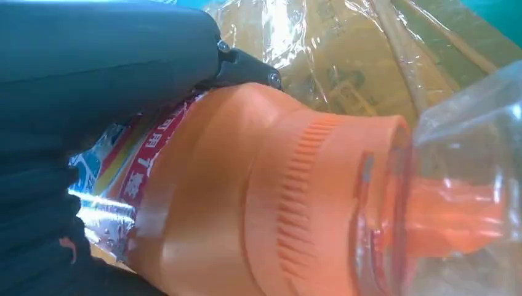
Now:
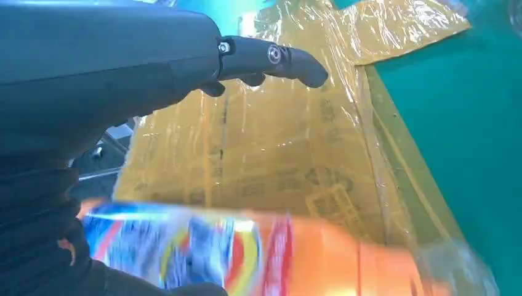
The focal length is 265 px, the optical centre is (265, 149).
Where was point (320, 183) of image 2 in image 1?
[319, 89]
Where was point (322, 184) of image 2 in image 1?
[323, 89]
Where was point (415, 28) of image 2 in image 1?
out of view
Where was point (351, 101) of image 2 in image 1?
out of view
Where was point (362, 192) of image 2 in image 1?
[379, 80]
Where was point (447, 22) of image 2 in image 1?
out of view
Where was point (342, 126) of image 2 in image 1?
[347, 19]
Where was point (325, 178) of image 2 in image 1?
[325, 81]
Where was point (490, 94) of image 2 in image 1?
out of view
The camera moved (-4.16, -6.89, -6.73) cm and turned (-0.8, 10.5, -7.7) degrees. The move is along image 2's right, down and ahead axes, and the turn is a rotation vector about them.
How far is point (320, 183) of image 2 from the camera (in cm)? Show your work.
Same point in image 1: (319, 89)
Lens distortion: small
Corrected for the turn = (319, 89) rotated by (0.8, -10.5, 7.7) degrees = (278, 91)
Shift in y = 91 - 183 = -92 px
Pixels from centre = 91 - 149 = -58 px
Depth = (focal length * move down - pixels from centre * move ahead) / shift = (265 * (-6.89) - (-58) * (-6.73)) / (-92) = (-1825.85 - 390.34) / (-92) = -2216.19 / (-92) = 24.1 cm
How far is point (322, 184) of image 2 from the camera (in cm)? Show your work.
Same point in image 1: (323, 89)
Lens distortion: small
Corrected for the turn = (323, 89) rotated by (0.8, -10.5, 7.7) degrees = (281, 92)
Shift in y = 92 - 184 = -92 px
Pixels from centre = 92 - 149 = -57 px
Depth = (focal length * move down - pixels from centre * move ahead) / shift = (265 * (-6.89) - (-57) * (-6.73)) / (-92) = (-1825.85 - 383.61) / (-92) = -2209.46 / (-92) = 24.0 cm
